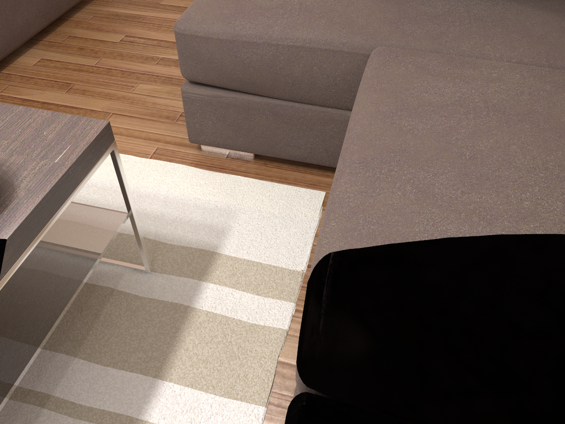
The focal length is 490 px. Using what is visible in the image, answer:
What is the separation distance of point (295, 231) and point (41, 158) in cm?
85

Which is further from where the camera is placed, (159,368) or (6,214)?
(159,368)

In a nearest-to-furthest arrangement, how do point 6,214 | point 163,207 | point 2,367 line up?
point 6,214, point 2,367, point 163,207

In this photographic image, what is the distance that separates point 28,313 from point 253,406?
573mm

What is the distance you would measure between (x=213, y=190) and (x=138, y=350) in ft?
2.14

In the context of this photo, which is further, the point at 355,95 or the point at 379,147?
the point at 355,95

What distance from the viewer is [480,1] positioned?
156cm

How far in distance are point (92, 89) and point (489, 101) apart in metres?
1.78

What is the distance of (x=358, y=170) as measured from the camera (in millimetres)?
1014

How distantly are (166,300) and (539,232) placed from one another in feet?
3.29

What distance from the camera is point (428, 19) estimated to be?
4.92ft

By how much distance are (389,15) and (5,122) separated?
1120mm

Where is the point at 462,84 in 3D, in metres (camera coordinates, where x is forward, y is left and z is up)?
(1.23, -0.45, 0.32)

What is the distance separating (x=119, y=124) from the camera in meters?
2.06

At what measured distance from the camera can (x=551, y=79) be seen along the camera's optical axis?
1276 mm

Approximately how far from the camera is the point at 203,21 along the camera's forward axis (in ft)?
5.09

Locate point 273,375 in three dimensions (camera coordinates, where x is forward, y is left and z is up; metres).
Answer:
(1.28, 0.02, -0.43)

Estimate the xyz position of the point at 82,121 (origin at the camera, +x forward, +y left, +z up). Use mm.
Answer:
(1119, 457, 206)

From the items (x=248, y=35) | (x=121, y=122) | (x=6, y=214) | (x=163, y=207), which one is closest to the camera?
(x=6, y=214)

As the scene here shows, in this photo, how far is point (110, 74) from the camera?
2346 millimetres

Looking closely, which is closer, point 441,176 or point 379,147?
point 441,176

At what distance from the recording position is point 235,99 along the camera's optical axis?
66.7 inches

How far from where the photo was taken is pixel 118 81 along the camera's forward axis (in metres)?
2.30
